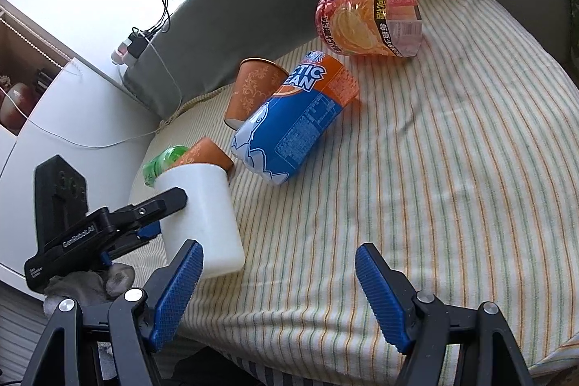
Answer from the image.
Q1. i need to know: does the snack canister seen at (274, 142) go farther from the camera or closer to the camera when it's moved to the striped cushion seen at (464, 162)?
[A] farther [B] closer
A1. [B]

Q2. If the fingers spread to 9 cm, is the snack canister seen at (274, 142) narrow enough for them?
[A] Yes [B] No
A2. [A]

Q3. Horizontally in the photo, is the path from the striped cushion seen at (464, 162) to the snack canister seen at (274, 142) to the right or to the left?
[A] right [B] left
A3. [B]

Q4. in this photo, which way does the striped cushion seen at (464, 162) have to slide to end up at the white cup seen at (208, 221): right or left?
[A] left [B] right
A4. [A]

